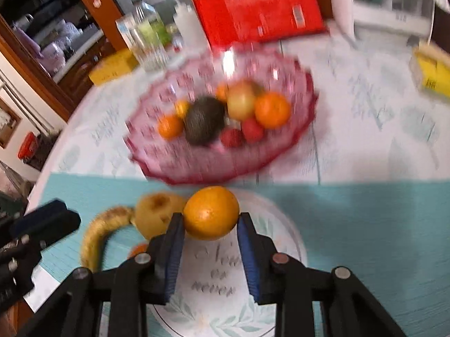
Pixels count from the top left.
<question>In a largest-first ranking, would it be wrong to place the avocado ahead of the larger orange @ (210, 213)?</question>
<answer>no</answer>
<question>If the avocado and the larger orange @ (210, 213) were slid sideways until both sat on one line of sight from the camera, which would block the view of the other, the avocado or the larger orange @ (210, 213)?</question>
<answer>the larger orange</answer>
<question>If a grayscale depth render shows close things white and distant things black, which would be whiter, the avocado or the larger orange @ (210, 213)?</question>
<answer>the larger orange</answer>
